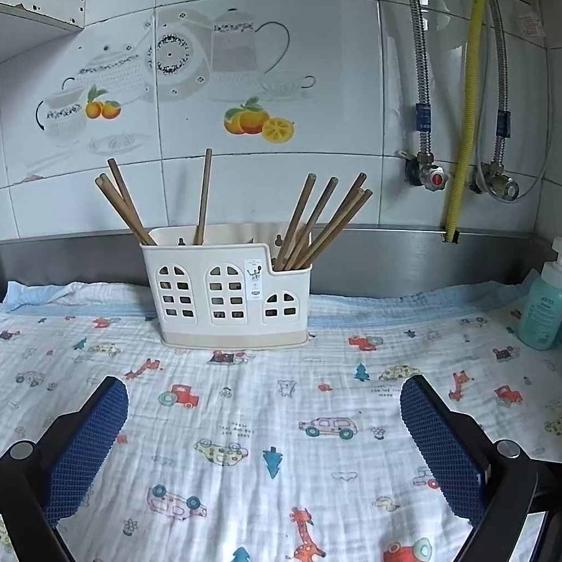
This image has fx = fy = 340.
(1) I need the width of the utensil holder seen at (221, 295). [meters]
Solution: 0.186 metres
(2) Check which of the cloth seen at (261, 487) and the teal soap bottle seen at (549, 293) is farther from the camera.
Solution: the teal soap bottle
